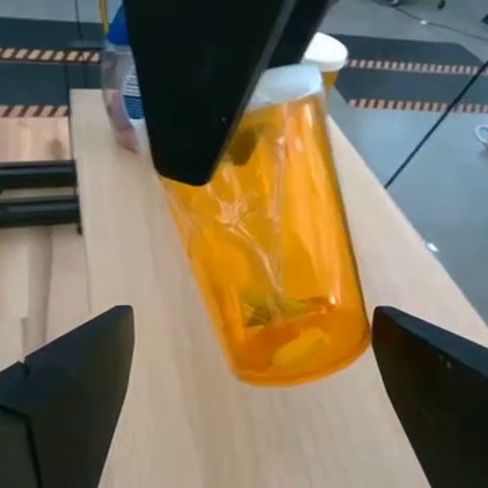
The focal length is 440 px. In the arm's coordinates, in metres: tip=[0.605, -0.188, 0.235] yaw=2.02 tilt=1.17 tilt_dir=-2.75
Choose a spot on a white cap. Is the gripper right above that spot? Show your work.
White cap: pixel (326, 53)
Where the gripper would land: (257, 327)
Offset right in the image ≈ 0.058 m
Offset up in the image ≈ 0.213 m
Image right, in the arm's axes = (cos(yaw), sin(yaw)) = (cos(2.02), sin(2.02)) = (-0.434, 0.901)
Image up, in the arm's axes = (-sin(yaw), cos(yaw)) = (-0.901, -0.434)
Move = offset right * image right + offset up * image up = 0.058 * (-0.434, 0.901) + 0.213 * (-0.901, -0.434) = (-0.217, -0.040) m
Target = tip + move = (0.605, -0.188) + (-0.217, -0.040) = (0.388, -0.228) m
Distance to move = sqrt((-0.217)^2 + (-0.040)^2) = 0.221 m
Lined up (within 0.02 m)? 0.221 >= 0.02, so no
